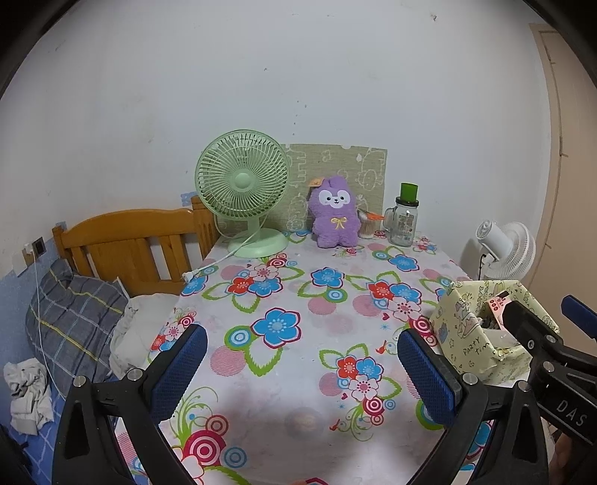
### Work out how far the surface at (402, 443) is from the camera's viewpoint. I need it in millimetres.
186 mm

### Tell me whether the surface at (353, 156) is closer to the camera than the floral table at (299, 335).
no

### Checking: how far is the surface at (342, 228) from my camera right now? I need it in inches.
24.4 in

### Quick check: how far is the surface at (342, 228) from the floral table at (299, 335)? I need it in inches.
14.0 in

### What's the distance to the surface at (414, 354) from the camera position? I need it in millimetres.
88 mm

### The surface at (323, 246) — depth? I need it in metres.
0.640 m

